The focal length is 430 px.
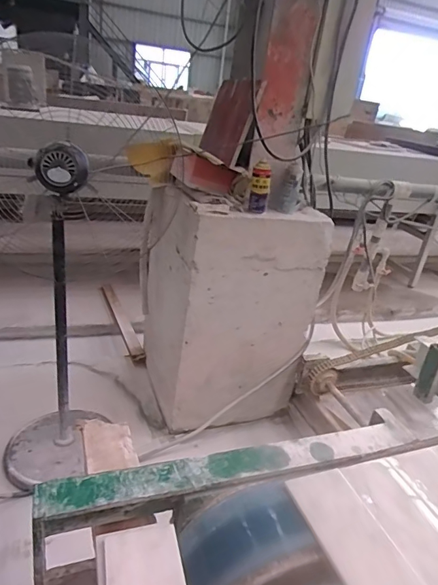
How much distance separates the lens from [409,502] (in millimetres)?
670

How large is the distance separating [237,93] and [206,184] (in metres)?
0.321

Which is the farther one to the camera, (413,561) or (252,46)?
(252,46)

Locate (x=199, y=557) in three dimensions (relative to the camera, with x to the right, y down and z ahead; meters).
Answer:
(-0.028, 0.377, 0.610)

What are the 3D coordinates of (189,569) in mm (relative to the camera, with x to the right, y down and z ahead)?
(-41, 392, 606)

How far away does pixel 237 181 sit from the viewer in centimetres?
150.7

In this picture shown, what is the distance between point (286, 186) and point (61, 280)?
2.741 ft

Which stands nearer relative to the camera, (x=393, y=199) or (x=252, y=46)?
(x=252, y=46)

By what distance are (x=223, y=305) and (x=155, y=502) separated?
896 mm

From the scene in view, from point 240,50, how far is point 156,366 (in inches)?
53.24

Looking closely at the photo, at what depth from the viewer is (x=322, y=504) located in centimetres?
64.0

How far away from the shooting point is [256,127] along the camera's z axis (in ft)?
4.669

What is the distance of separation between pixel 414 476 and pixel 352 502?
0.140 m

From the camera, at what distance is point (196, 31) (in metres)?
1.531

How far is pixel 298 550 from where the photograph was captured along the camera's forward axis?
0.585 m

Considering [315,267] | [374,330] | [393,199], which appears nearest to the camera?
[315,267]

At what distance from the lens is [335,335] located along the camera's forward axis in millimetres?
2609

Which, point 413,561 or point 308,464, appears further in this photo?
point 308,464

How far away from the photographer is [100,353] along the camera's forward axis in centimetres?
220.6

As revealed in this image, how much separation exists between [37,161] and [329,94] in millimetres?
986

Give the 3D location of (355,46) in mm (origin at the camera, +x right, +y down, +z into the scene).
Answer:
(461, -827, 1441)

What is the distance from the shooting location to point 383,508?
2.142ft

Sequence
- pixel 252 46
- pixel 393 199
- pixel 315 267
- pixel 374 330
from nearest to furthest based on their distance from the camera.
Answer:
pixel 252 46, pixel 315 267, pixel 393 199, pixel 374 330
